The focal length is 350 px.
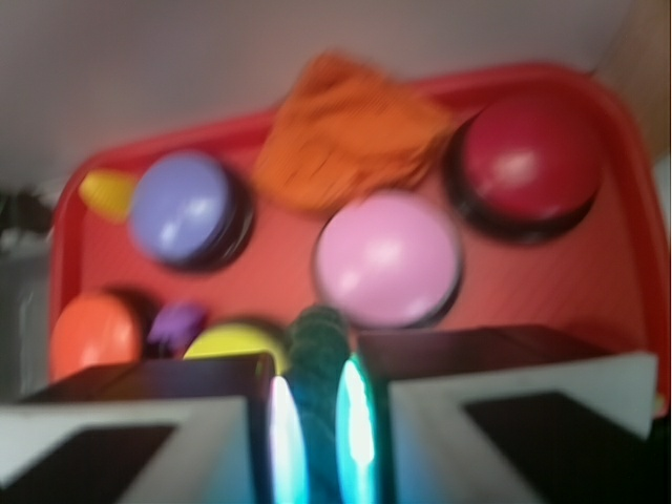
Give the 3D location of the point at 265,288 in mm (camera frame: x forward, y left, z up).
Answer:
(245, 38, -22)

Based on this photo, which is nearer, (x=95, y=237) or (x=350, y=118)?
(x=350, y=118)

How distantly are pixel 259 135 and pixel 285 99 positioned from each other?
0.107 feet

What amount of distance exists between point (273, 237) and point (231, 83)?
0.106m

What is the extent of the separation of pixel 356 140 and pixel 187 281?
0.524 feet

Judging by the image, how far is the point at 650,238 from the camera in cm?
17.7

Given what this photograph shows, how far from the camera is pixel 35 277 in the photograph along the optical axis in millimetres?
327

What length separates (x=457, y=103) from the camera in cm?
21.2

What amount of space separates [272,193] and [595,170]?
0.196 meters

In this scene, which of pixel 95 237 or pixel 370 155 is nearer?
pixel 370 155

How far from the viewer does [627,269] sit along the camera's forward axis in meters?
0.192

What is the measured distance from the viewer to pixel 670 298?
16.6 centimetres

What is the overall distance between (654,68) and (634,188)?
0.218 ft

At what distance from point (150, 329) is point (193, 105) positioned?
0.159 m

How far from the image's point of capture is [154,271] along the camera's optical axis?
0.269m

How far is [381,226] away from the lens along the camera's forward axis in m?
0.197

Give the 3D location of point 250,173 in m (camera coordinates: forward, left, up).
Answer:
(0.258, 0.051, 0.062)

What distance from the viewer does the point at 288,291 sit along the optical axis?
9.44 inches

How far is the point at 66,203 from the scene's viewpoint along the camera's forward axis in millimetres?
277

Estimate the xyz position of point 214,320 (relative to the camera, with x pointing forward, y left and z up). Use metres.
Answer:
(0.249, 0.075, -0.046)
